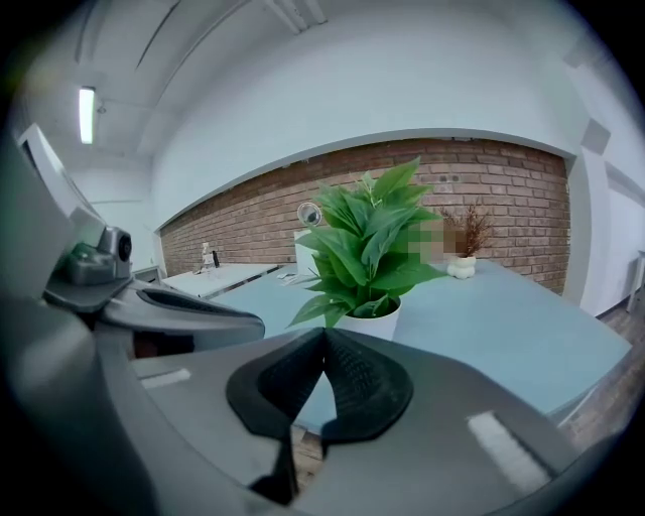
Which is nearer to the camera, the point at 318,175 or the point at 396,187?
the point at 396,187

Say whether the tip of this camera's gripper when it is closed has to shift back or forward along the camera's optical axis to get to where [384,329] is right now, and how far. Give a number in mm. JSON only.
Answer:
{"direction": "forward", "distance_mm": 74}

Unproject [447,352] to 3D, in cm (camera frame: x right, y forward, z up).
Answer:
(20.2, 18.3, -15.9)

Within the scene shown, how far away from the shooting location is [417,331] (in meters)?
0.252

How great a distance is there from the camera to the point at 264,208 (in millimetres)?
1036

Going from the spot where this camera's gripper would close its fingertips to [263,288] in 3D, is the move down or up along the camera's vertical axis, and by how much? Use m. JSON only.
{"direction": "down", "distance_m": 0.084}

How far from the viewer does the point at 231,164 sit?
3.014ft

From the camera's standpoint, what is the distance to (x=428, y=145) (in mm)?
607

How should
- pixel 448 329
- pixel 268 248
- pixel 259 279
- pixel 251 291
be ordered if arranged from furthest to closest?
pixel 268 248 > pixel 259 279 > pixel 251 291 > pixel 448 329

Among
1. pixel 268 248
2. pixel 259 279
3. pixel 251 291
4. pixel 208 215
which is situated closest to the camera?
pixel 251 291

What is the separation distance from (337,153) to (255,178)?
63.7 cm

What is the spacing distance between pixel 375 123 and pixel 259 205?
0.903 meters

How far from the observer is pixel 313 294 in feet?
1.612

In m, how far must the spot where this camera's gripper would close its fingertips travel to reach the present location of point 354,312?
0.086

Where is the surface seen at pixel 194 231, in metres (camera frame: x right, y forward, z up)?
(-1.562, 1.488, 0.283)

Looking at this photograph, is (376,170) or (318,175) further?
(318,175)

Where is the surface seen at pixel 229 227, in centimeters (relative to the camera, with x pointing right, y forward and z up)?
(-84.5, 121.4, 24.6)

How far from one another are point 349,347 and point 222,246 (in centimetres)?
157.9

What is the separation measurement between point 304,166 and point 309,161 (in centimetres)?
4.4

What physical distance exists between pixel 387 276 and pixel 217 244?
163.5 centimetres

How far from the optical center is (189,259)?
5.396 feet

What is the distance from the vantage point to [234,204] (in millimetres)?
1145

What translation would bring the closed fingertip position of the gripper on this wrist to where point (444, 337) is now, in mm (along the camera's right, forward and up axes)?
(227, 109, -97)

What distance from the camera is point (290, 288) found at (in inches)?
22.14

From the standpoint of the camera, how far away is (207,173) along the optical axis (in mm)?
1039

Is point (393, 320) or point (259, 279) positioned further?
point (259, 279)

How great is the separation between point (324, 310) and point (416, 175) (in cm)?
82.8
